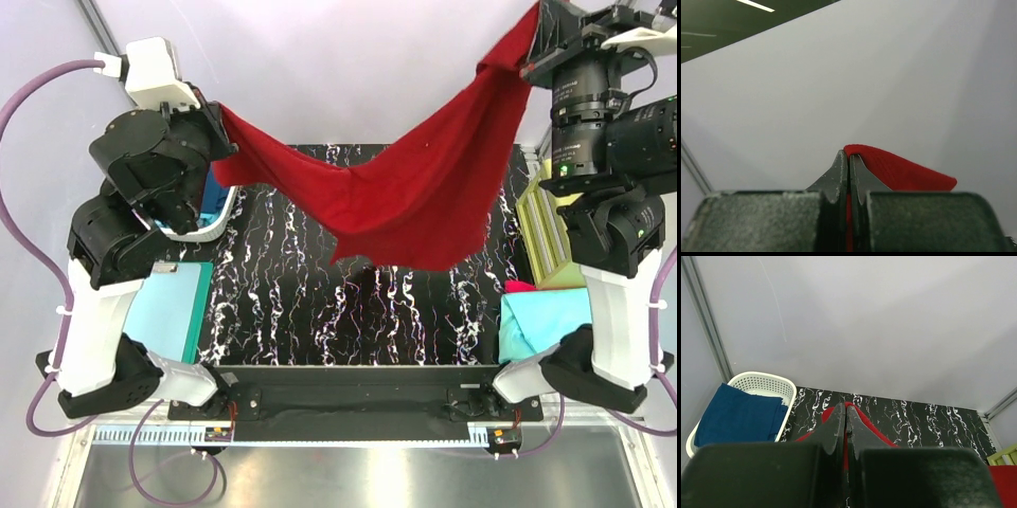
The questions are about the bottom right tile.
For pixel (913, 391) versus the navy blue t-shirt at (739, 416), the deeper object is pixel (913, 391).
The Euclidean distance from the white basket at (760, 382) to the navy blue t-shirt at (739, 416) measures 7.2 in.
The camera is separated from pixel (803, 293) by 22.8 in.
Measured from the camera, the white basket at (760, 382) is 31.3 in away.
Of pixel (970, 389) and pixel (829, 437), the one in front from the camera's view is pixel (829, 437).
